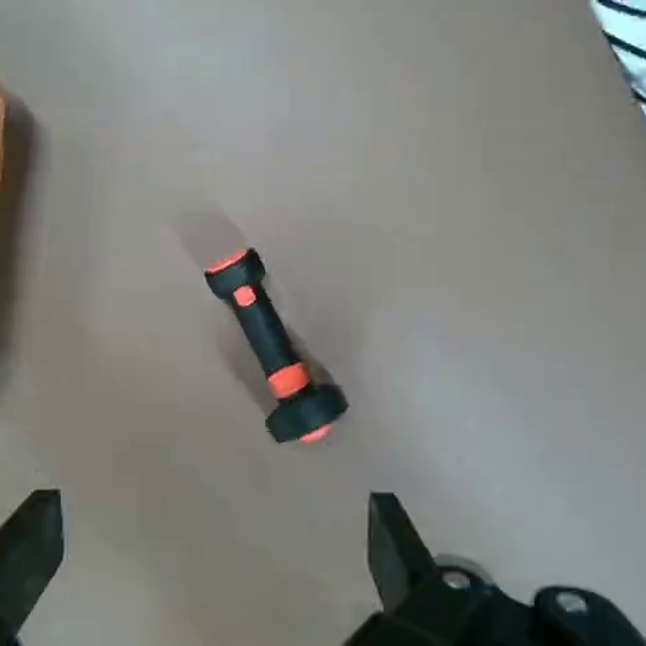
How far from the tips of my gripper is the scanner at (271, 347)? Round it.
=> 28 cm
